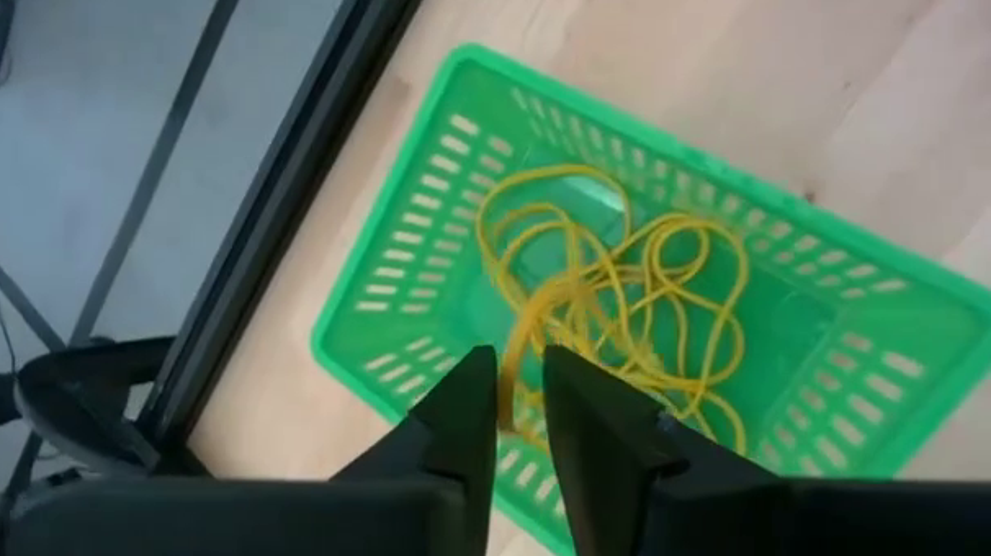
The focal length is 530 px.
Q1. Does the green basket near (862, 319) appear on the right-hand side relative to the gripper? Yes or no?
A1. yes

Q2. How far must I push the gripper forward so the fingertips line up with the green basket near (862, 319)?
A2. approx. 44mm

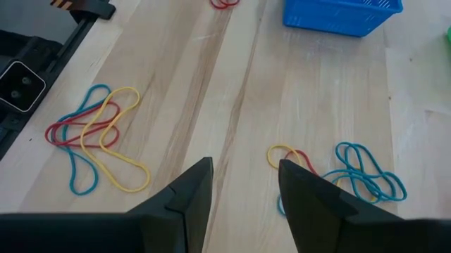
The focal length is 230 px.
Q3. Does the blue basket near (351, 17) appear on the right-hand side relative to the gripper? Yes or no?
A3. yes

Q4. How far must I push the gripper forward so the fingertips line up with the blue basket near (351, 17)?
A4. approx. 243mm

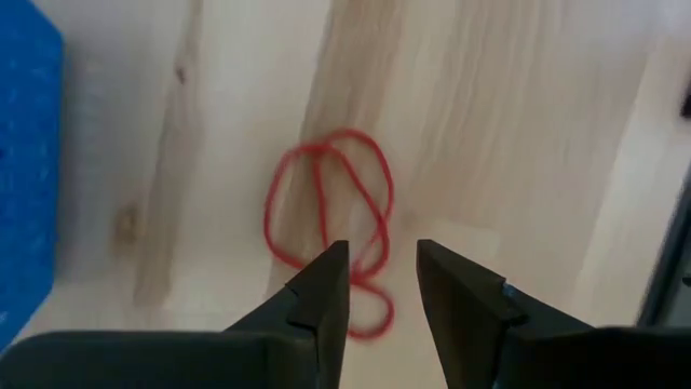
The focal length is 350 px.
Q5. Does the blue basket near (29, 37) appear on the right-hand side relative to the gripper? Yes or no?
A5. no

